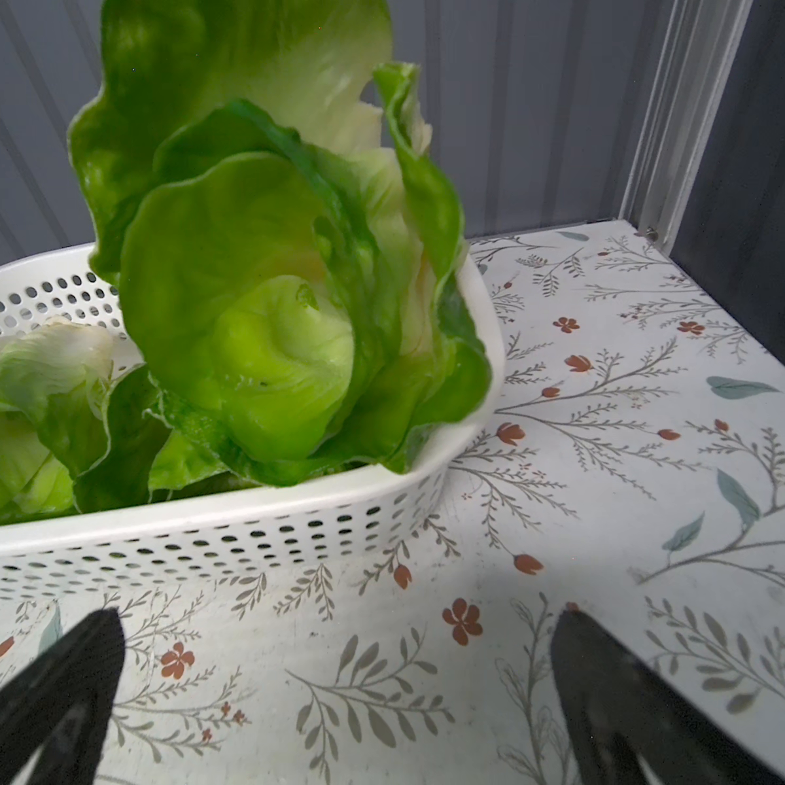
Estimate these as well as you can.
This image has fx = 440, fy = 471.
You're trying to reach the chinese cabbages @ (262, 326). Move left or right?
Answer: left
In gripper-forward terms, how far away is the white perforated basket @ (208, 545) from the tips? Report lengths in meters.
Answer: approximately 0.067 m
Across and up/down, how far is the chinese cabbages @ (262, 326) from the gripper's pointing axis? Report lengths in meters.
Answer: left: 0.029 m, then up: 0.037 m
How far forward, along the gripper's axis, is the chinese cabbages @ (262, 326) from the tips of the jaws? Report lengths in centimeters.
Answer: approximately 8.2 cm
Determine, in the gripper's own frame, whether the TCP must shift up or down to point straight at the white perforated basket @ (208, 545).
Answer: down
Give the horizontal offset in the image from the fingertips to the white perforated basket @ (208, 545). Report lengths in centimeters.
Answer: left: 5.4 cm
